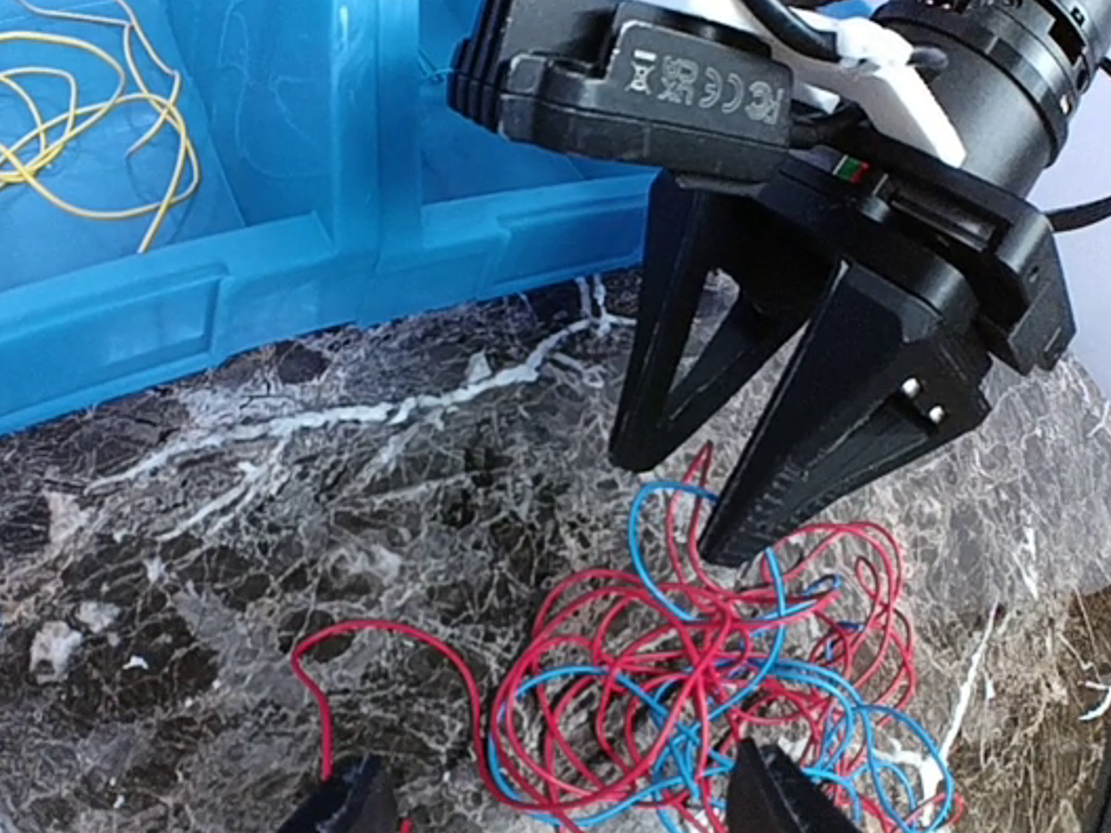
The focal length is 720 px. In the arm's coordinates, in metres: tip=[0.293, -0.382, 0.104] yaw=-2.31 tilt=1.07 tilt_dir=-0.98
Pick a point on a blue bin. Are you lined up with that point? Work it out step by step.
Blue bin: at (308, 13)
Going straight down, the gripper lands at: (419, 808)
Error right in the image ≈ -0.067 m
Error up in the image ≈ 0.148 m
Image right, in the arm's axes = (cos(yaw), sin(yaw)) = (cos(-2.31), sin(-2.31)) = (-0.674, -0.739)
Image up, in the arm's axes = (-sin(yaw), cos(yaw)) = (0.739, -0.674)
Move = error right · image right + error up · image up = -0.067 · (-0.674, -0.739) + 0.148 · (0.739, -0.674) = (0.155, -0.050) m
New position = tip + move = (0.293, -0.382) + (0.155, -0.050) = (0.448, -0.432) m
Length of the move = √(0.155² + (-0.050)²) = 0.163 m
Lined up (within 0.02 m)? 0.163 ≥ 0.02, so no
